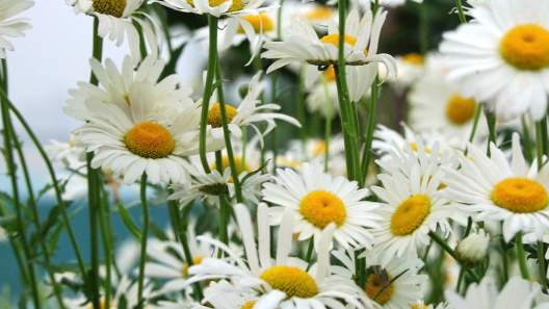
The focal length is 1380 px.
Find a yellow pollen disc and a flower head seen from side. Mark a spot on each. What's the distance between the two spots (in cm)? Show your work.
Yellow pollen disc: pixel (290, 281), depth ≈ 52.2 cm
Flower head seen from side: pixel (527, 48), depth ≈ 49.5 cm
Offset across the image ≈ 12.2 cm
Depth offset = 52.2 - 49.5 = 2.7 cm
Straight-line distance = sqrt(offset across the image^2 + depth offset^2) = sqrt(12.2^2 + 2.7^2) = 12.5 cm
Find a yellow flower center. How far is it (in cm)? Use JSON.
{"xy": [520, 195], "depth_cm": 52.5}
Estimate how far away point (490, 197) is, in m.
0.535
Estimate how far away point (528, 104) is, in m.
0.484
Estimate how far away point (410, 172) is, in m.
0.593
